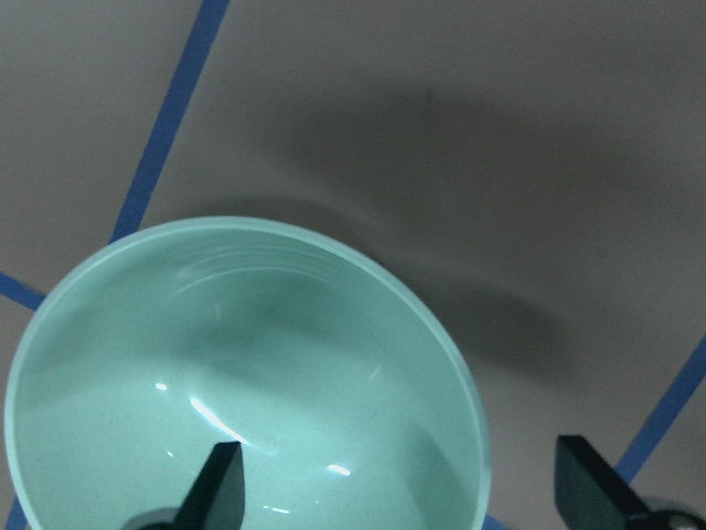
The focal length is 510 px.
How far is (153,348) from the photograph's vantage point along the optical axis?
194 mm

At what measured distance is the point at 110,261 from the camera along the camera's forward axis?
144 millimetres

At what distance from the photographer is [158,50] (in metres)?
0.20

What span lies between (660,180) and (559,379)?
0.09 meters

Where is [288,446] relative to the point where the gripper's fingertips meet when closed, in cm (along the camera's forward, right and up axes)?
(4.9, -4.0, -1.6)

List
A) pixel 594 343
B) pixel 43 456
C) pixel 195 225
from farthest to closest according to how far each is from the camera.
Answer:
pixel 594 343 → pixel 43 456 → pixel 195 225

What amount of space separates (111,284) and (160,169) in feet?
0.22

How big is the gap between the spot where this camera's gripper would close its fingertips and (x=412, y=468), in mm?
38

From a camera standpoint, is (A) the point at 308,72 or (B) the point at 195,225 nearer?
(B) the point at 195,225

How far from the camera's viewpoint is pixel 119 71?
0.20m

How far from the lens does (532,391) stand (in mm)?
210

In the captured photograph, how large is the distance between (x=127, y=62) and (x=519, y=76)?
0.15m

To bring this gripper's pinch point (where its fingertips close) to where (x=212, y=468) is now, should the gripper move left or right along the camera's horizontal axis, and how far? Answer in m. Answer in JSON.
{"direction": "left", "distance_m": 0.049}

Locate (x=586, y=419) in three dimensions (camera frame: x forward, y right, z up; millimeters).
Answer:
(210, 95, -62)

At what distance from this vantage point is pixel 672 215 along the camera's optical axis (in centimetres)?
19.3

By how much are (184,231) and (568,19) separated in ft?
0.50

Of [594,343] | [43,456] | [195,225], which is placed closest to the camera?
[195,225]

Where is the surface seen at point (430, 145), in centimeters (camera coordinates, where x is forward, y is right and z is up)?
(19.5, 2.9, 4.6)

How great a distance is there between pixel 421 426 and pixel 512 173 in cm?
10.2

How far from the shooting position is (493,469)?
0.22m

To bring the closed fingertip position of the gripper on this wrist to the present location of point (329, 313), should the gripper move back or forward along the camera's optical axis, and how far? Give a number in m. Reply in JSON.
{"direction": "forward", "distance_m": 0.040}

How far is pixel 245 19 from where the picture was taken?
7.59 inches

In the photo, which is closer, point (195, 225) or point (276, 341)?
point (195, 225)

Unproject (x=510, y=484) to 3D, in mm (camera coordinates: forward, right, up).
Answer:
(219, 66, -93)

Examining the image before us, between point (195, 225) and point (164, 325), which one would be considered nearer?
point (195, 225)

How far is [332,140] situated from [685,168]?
0.13m

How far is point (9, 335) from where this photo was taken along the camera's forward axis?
0.23 meters
